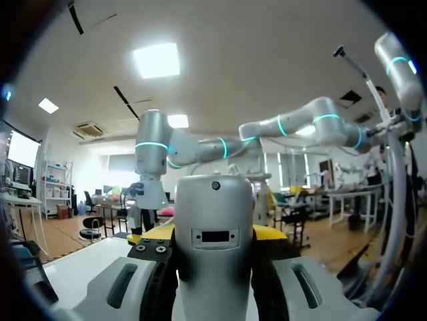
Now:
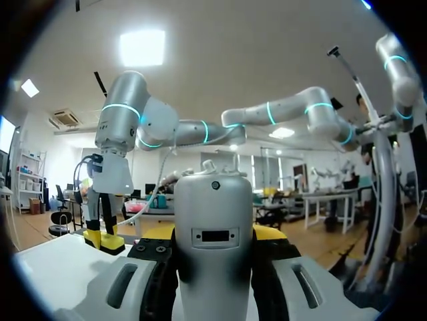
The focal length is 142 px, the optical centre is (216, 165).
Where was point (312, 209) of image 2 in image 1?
[337, 206]
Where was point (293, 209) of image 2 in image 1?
[319, 207]
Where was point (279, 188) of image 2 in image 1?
[305, 185]
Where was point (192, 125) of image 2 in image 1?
[212, 144]
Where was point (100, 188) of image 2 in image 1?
[143, 205]
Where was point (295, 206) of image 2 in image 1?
[321, 203]
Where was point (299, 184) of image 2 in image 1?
[325, 180]
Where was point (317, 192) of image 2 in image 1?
[342, 188]
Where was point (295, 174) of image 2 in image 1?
[321, 171]
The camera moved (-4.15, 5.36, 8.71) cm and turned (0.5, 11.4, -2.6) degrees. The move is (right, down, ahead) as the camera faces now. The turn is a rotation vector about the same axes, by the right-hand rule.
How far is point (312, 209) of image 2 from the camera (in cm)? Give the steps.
Same point in image 1: (337, 206)
Lens distortion: too large to triangulate
Estimated depth ≈ 345.1 cm
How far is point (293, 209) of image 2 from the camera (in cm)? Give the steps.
Same point in image 1: (319, 207)
Lens distortion: too large to triangulate
Estimated depth ≈ 392.5 cm
